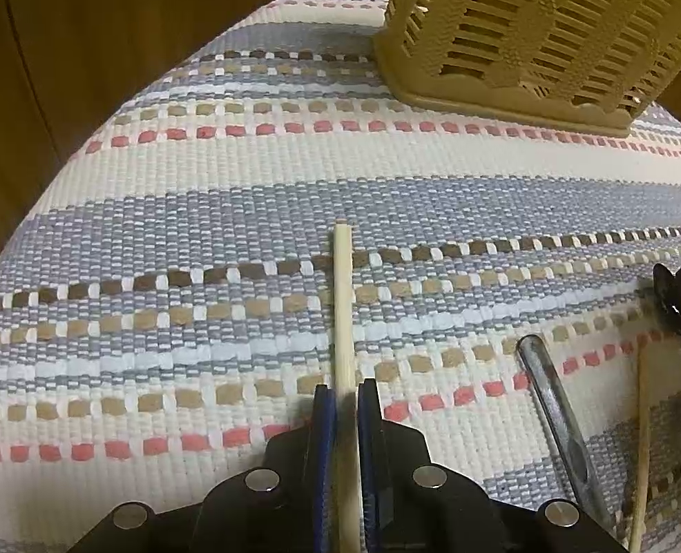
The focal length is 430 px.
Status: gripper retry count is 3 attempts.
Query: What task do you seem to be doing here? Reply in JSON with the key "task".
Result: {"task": "picking up or placing a thin wooden stick on a striped woven mat"}
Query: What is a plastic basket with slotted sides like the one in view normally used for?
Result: Holding or storing small items
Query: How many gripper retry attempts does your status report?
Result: The status reports 3 attempts.
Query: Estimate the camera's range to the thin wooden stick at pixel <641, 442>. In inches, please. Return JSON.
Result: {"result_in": 5.5}
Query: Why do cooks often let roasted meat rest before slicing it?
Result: Resting helps the meat keep more of its juices when it is cut.
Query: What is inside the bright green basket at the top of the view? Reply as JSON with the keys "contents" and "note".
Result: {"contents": null, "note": "The basket is tan or mustard yellow, not bright green, and its contents can't be seen."}
